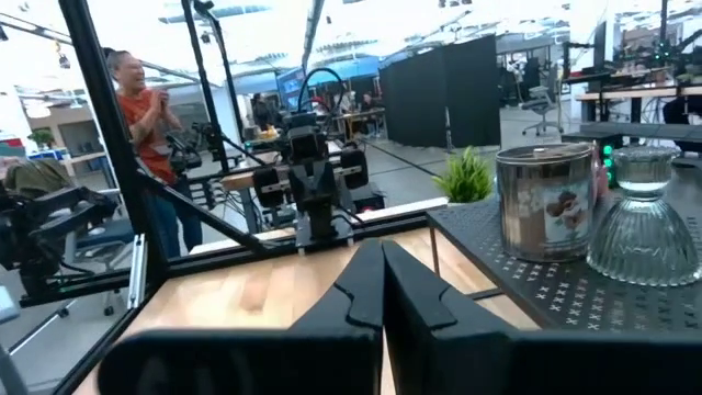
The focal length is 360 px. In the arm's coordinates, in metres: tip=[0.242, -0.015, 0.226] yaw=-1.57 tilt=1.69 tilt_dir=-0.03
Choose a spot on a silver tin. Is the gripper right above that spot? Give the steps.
Silver tin: pixel (544, 170)
Going straight down, the gripper lands: below the image
Offset right in the image ≈ 0.142 m
Offset up in the image ≈ 0.177 m
Image right, in the arm's axes = (cos(yaw), sin(yaw)) = (cos(-1.57), sin(-1.57)) = (0.001, -1.000)
Image up, in the arm's axes = (-sin(yaw), cos(yaw)) = (1.000, 0.001)
Move = offset right * image right + offset up * image up = 0.142 * (0.001, -1.000) + 0.177 * (1.000, 0.001) = (0.177, -0.142) m
Target = tip + move = (0.242, -0.015) + (0.177, -0.142) = (0.419, -0.157) m
Distance to move = sqrt(0.177^2 + (-0.142)^2) = 0.227 m
Lined up (within 0.02 m)? 0.227 >= 0.02, so no
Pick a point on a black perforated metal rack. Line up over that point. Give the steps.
Black perforated metal rack: pixel (568, 297)
Going straight down, the gripper lands: below the image
Offset right in the image ≈ 0.128 m
Offset up in the image ≈ 0.126 m
Image right, in the arm's axes = (cos(yaw), sin(yaw)) = (cos(-1.57), sin(-1.57)) = (0.001, -1.000)
Image up, in the arm's axes = (-sin(yaw), cos(yaw)) = (1.000, 0.001)
Move = offset right * image right + offset up * image up = 0.128 * (0.001, -1.000) + 0.126 * (1.000, 0.001) = (0.126, -0.128) m
Target = tip + move = (0.242, -0.015) + (0.126, -0.128) = (0.368, -0.143) m
Distance to move = sqrt(0.126^2 + (-0.128)^2) = 0.180 m
Lined up to begin with (within 0.02 m)? 0.180 >= 0.02, so no
